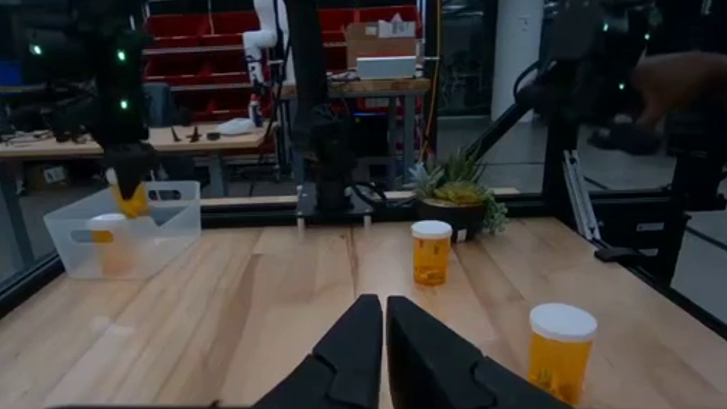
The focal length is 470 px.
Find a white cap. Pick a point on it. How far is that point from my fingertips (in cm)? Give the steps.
Where the fingertips would meet: pixel (391, 321), depth ≈ 11.0 cm
White cap: pixel (563, 323), depth ≈ 33.7 cm
Ahead = object depth − fingertip depth = 33.7 − 11.0 = 22.7 cm
Right of the fingertips ≈ 14.7 cm
Down from the fingertips ≈ 4.2 cm
Straight-line distance = √(ahead² + right² + down²) = √(22.7² + 14.7² + 4.2²) = 27.4 cm
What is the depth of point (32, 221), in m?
3.01
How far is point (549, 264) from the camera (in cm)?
58.7
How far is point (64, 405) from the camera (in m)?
0.37
